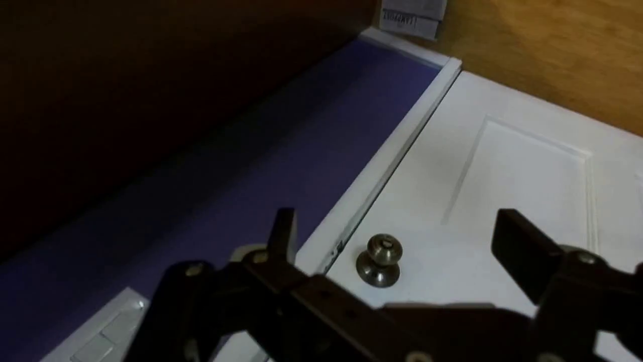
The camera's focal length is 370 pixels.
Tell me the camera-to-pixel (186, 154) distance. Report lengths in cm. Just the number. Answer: 68.7
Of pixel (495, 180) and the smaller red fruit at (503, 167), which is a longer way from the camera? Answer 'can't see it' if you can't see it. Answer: can't see it
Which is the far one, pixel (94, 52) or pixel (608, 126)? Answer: pixel (608, 126)
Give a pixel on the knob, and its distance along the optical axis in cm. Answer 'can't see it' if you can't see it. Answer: (385, 250), 52.8 centimetres
